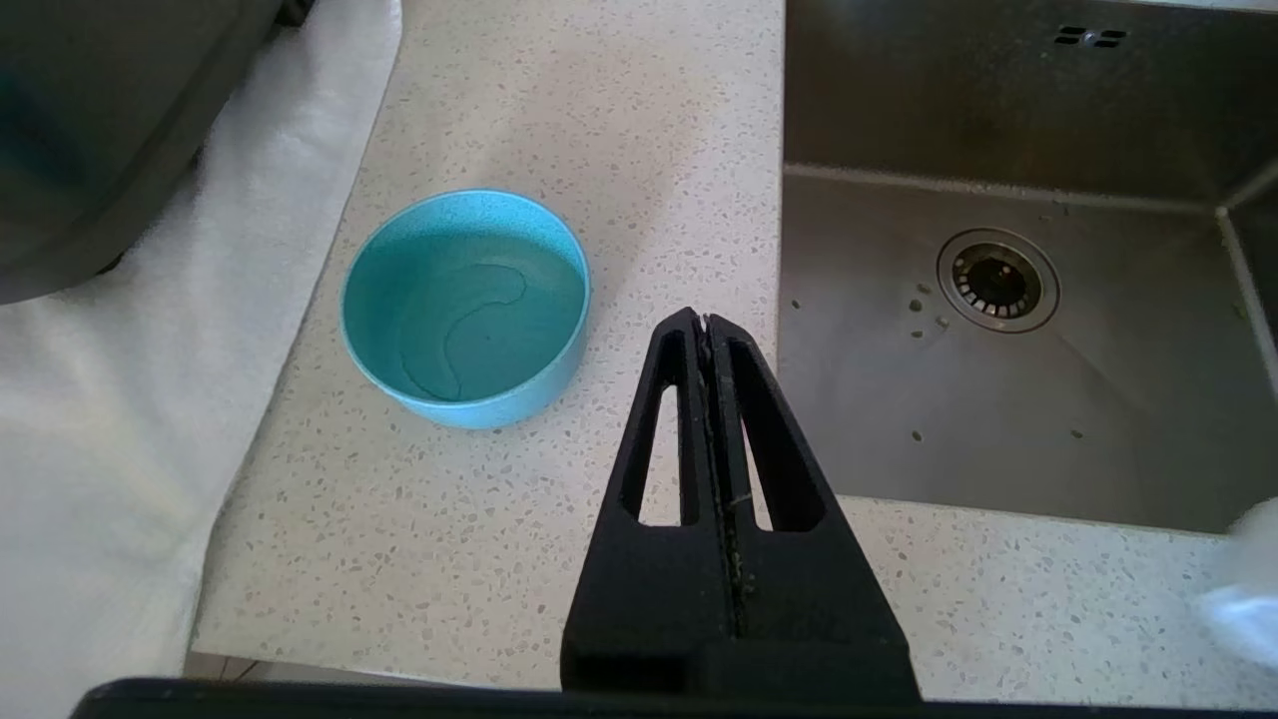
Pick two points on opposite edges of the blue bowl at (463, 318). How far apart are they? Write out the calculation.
Real size ≈ 11.3 cm
Endpoints: (455, 428), (473, 190)
Apparent size = sqrt((473 - 455)^2 + (428 - 190)^2) = 239 px
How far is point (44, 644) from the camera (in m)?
0.28
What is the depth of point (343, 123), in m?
0.40
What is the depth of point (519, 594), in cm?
29.0
